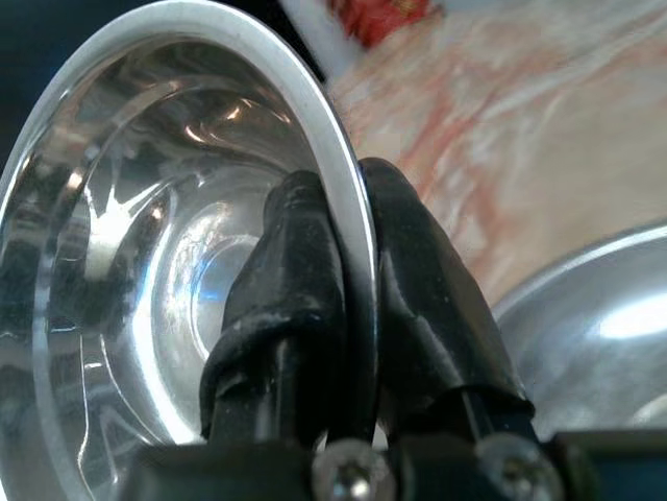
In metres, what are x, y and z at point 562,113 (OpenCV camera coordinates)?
(0.184, -0.103, 0.334)

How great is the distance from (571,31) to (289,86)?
1.490ft

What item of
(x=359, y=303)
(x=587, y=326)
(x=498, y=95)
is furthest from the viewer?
(x=498, y=95)

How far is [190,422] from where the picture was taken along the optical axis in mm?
130

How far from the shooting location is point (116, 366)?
14.0cm

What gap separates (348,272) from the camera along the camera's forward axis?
0.203 ft

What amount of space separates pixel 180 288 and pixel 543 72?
398mm

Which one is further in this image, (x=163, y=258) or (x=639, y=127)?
(x=639, y=127)

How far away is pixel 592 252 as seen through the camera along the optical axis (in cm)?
17.1

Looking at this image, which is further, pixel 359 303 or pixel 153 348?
pixel 153 348

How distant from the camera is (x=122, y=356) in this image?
0.141 metres

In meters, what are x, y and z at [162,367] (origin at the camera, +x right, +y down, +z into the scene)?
(-0.055, 0.041, 0.136)

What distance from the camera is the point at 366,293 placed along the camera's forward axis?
0.198ft

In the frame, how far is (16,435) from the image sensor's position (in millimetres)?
125

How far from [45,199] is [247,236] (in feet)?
0.212

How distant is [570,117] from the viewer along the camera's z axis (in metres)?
0.323

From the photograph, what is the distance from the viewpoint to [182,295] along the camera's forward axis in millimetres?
138

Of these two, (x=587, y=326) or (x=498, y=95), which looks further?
(x=498, y=95)

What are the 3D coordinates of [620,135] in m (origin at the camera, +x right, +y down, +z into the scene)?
(0.191, -0.071, 0.276)

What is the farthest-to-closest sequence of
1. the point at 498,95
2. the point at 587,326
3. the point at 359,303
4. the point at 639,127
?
the point at 498,95 > the point at 639,127 > the point at 587,326 > the point at 359,303

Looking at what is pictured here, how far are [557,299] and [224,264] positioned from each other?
0.426 feet

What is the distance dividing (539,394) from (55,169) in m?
0.181

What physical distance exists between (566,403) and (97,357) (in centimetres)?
16.4
